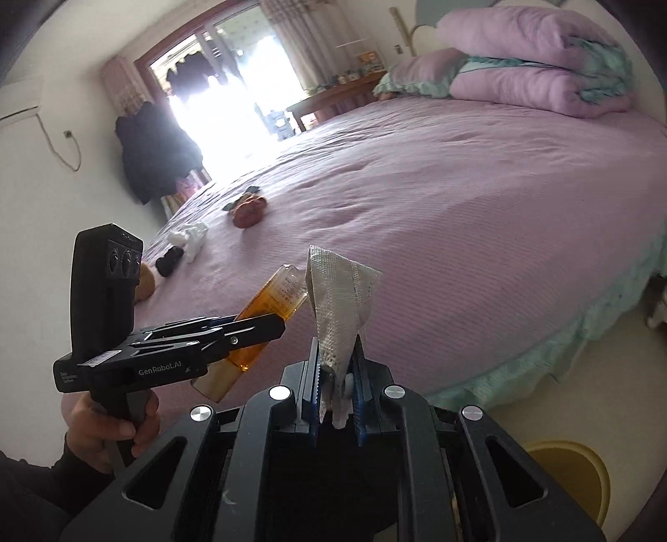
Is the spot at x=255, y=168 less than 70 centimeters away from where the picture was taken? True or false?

false

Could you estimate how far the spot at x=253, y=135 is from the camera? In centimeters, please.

about 240 centimeters

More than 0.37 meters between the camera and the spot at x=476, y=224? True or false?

false

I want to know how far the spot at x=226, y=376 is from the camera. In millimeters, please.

about 170 millimeters

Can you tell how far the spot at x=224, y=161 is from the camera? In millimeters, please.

about 2589 millimeters

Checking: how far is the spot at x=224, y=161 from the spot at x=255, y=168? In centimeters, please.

about 210 centimeters

